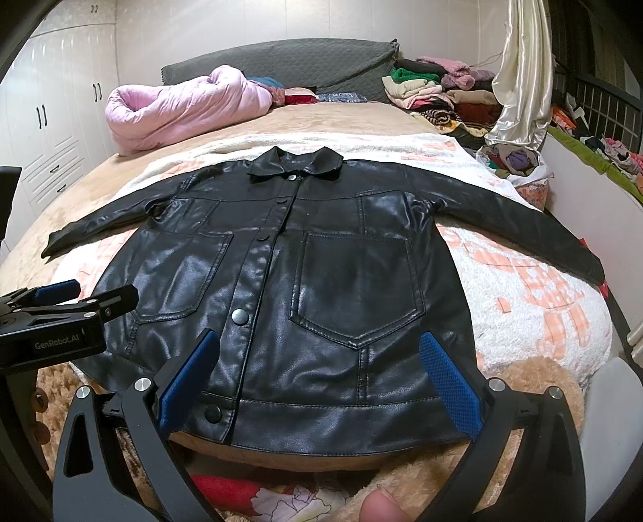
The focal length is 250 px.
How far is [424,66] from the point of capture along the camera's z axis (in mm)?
1308

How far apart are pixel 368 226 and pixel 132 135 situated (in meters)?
1.34

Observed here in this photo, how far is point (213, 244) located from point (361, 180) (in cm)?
26.0

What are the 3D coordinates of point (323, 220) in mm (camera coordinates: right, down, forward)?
(6, -56, 325)

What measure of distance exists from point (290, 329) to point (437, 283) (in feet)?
0.49

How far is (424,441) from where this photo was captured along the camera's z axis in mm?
127

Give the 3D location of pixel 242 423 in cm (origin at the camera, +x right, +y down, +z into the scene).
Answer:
(-5.7, 11.8, 14.7)

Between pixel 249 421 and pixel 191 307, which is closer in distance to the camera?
pixel 249 421

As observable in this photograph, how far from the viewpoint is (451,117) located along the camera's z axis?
1.36 metres

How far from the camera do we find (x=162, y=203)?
1.242ft

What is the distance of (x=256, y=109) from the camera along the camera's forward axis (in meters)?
1.14

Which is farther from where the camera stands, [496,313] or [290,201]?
[290,201]

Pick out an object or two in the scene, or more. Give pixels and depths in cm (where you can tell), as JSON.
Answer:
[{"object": "jacket", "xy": [322, 281], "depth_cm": 24.6}, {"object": "blanket", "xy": [535, 293]}]

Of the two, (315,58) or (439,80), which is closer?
(439,80)

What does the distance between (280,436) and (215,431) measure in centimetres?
4.8

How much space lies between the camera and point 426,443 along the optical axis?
125 millimetres

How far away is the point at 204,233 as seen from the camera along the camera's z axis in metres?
0.31

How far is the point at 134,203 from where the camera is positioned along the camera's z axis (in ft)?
1.25
